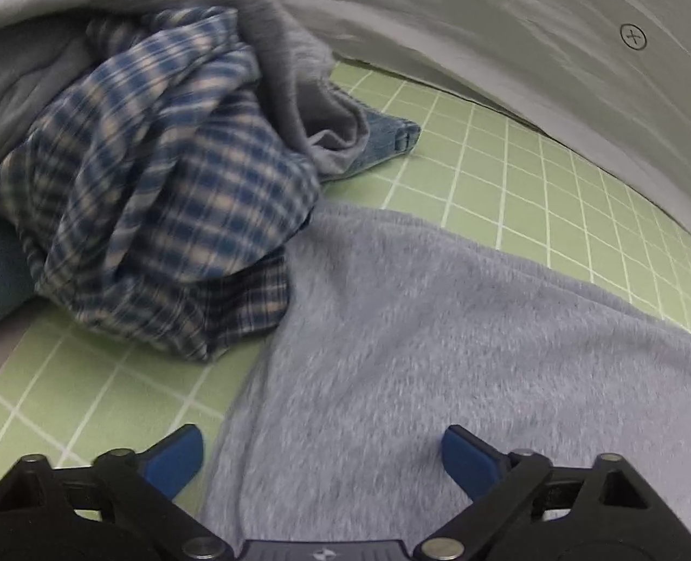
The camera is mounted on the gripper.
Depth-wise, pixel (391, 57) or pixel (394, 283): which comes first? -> pixel (394, 283)
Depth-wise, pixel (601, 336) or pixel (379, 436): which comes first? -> pixel (379, 436)
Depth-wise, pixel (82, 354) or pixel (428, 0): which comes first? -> pixel (82, 354)
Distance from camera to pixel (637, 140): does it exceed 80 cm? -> nope
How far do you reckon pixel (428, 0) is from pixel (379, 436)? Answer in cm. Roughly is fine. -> 42
